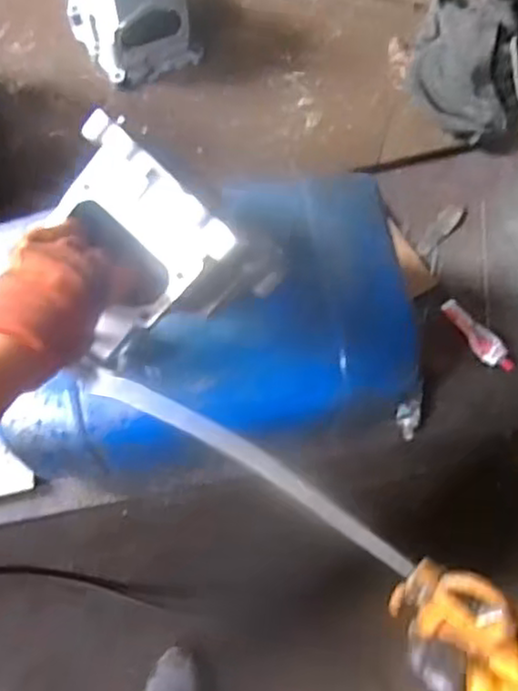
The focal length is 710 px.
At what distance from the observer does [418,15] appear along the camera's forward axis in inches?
46.05

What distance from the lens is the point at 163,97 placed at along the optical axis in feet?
3.65

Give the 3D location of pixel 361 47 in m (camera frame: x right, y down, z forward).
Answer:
(0.164, -0.478, 1.157)

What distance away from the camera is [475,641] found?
362 millimetres

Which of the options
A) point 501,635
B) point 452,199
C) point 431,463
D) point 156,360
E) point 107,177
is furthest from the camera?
point 431,463

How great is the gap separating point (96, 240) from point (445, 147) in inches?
27.49

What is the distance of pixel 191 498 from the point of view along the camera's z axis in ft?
4.29

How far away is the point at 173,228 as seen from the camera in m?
0.54

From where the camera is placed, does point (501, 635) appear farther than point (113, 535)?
No

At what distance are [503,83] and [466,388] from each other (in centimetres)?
45.0

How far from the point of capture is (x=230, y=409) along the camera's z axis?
728mm

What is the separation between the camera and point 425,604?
1.228ft

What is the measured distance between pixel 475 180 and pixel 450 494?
1.800 feet

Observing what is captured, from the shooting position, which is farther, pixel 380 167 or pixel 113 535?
pixel 113 535

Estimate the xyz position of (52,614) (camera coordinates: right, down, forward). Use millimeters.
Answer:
(-371, 482, 1252)

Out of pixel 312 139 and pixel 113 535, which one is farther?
pixel 113 535

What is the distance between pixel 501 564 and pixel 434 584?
39.76 inches

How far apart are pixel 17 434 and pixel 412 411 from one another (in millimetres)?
490

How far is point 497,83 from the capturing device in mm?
1061

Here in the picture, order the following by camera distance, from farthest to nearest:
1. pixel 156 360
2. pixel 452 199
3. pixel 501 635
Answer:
pixel 452 199 > pixel 156 360 > pixel 501 635

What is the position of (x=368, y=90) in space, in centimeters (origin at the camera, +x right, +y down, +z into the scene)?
(17.0, -39.8, 112.4)

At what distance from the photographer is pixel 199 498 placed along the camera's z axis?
4.286 ft

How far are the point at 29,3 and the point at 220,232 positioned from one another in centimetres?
88.8
